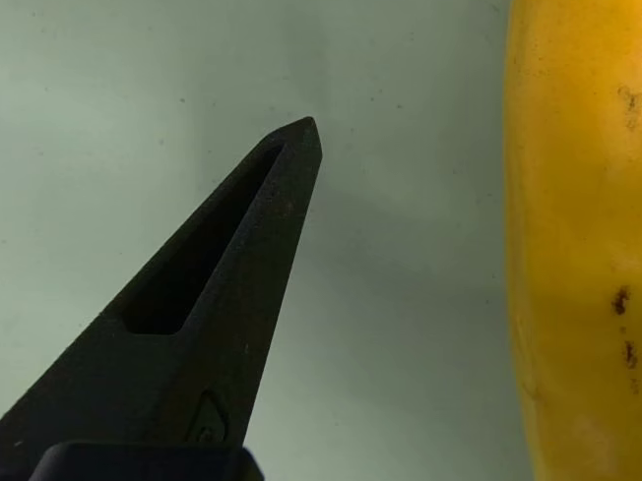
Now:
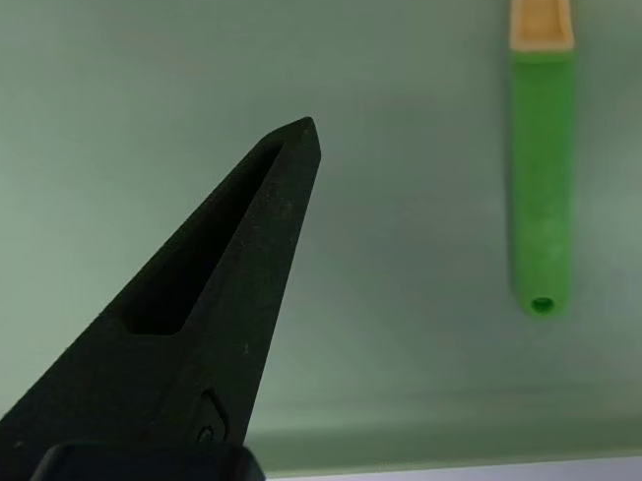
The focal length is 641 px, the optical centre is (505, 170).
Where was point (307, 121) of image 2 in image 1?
on the gripper
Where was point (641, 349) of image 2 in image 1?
out of view
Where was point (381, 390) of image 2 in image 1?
out of view
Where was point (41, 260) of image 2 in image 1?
[438, 394]
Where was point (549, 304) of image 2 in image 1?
out of view
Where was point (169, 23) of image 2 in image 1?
out of view
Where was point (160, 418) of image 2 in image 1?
on the gripper
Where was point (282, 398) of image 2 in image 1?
out of view
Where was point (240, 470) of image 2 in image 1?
on the gripper
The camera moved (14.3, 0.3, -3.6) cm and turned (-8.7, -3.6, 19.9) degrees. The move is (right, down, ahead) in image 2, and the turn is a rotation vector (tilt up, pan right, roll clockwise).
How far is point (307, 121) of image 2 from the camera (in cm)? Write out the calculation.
Same point in image 1: it moves with the camera, so can't triangulate
Depth ≈ 11.7 cm
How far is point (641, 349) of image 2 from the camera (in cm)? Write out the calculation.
Same point in image 1: out of view, so can't triangulate
Depth ≈ 18.6 cm
